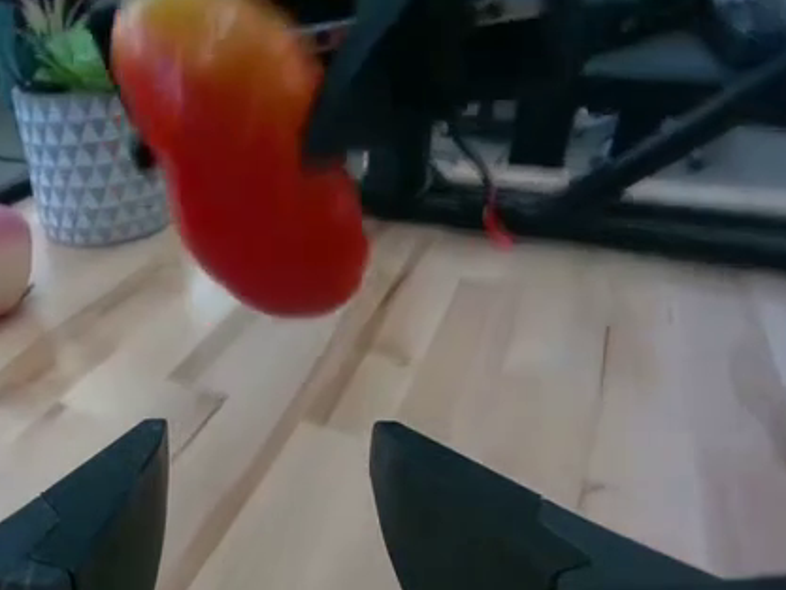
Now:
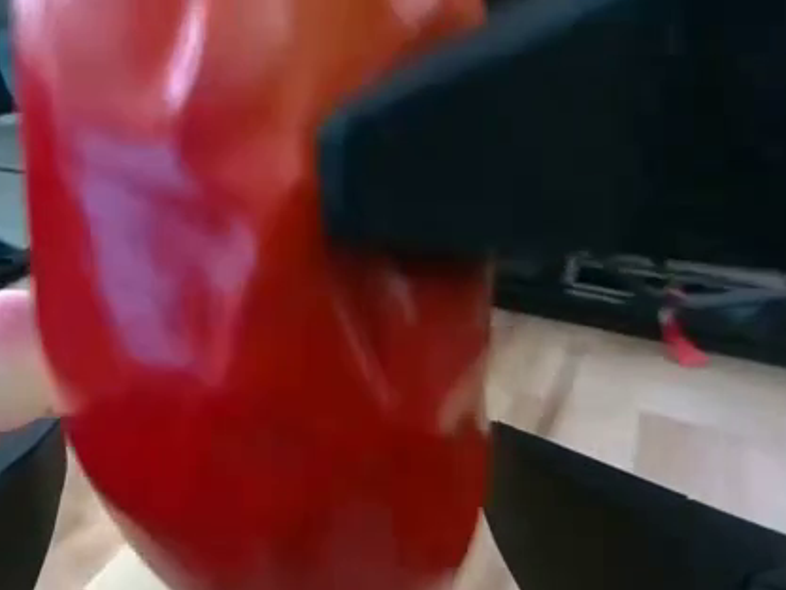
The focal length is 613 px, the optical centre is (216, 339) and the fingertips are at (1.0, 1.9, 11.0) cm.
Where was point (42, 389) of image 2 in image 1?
[25, 274]
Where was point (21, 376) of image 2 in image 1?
[4, 268]
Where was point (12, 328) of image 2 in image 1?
[1, 228]
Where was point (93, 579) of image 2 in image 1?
[63, 396]
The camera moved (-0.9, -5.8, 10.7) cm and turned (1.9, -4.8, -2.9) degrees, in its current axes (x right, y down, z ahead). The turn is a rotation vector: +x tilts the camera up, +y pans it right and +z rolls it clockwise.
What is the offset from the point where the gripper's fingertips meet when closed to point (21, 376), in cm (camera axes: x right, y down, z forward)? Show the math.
In image 1: (4, 268)
Lens distortion: small
With the camera's turn undone = (4, 268) rotated by (-1.9, 4.8, 2.9) degrees = (64, 281)
Parallax in y = 281 - 376 = -95 px
Pixels from centre = 281 - 339 = -58 px
Depth = (focal length · move down - pixels from centre · move ahead) / parallax = (613 · (-5.8) - (-58) · 10.7) / (-95) = (-3555.4 - (-620.6)) / (-95) = -2934.8 / (-95) = 30.9 cm
Right of the camera = (x - centre x) · depth / focal length = (21 - 216) · 30.9 / 613 = -9.8 cm
Down from the camera = (y - centre y) · depth / focal length = (376 - 339) · 30.9 / 613 = 1.9 cm
From the fingertips = (right, down, depth) - fingertips = (-9.8, 1.9, 30.9) - (1.0, 1.9, 11.0) = (-10.8, 0.0, 19.9) cm
Between the fingers? no
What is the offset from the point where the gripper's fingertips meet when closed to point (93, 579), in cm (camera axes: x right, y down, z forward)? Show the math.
In image 1: (63, 396)
Lens distortion: small
With the camera's turn undone = (63, 396) rotated by (-1.9, 4.8, 2.9) degrees = (113, 409)
Parallax in y = 409 - 579 = -170 px
Pixels from centre = 409 - 339 = 70 px
Depth = (focal length · move down - pixels from centre · move ahead) / parallax = (613 · (-5.8) - 70 · 10.7) / (-170) = (-3555.4 - 749) / (-170) = -4304.4 / (-170) = 25.3 cm
Right of the camera = (x - centre x) · depth / focal length = (93 - 216) · 25.3 / 613 = -5.1 cm
Down from the camera = (y - centre y) · depth / focal length = (579 - 339) · 25.3 / 613 = 9.9 cm
From the fingertips = (right, down, depth) - fingertips = (-5.1, 9.9, 25.3) - (1.0, 1.9, 11.0) = (-6.1, 8.0, 14.3) cm
Between the fingers? no
